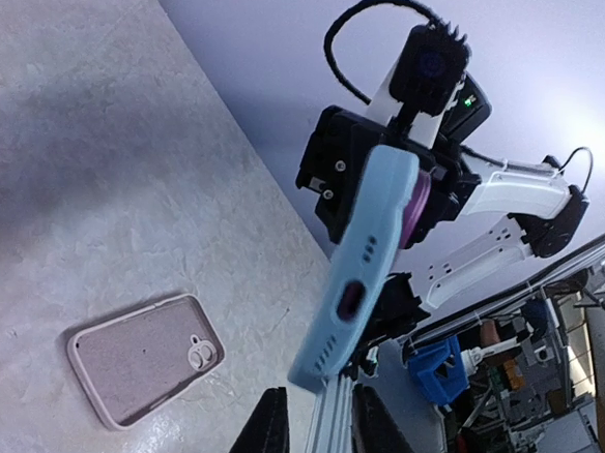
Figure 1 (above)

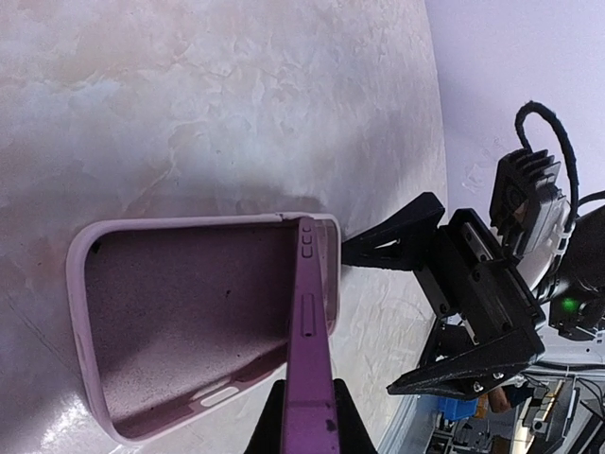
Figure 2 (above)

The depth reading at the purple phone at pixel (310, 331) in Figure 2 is 9 centimeters.
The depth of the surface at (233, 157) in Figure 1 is 58 centimeters.
